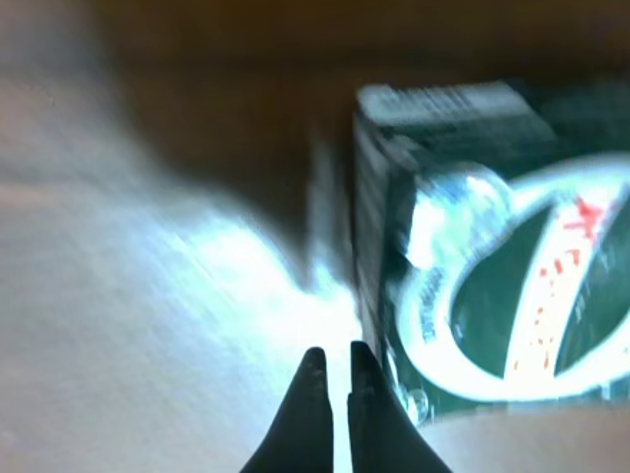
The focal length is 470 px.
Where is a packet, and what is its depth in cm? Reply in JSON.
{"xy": [560, 205], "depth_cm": 6.9}
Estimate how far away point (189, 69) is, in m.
0.076
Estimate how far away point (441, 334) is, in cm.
7.9
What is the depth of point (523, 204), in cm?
6.8
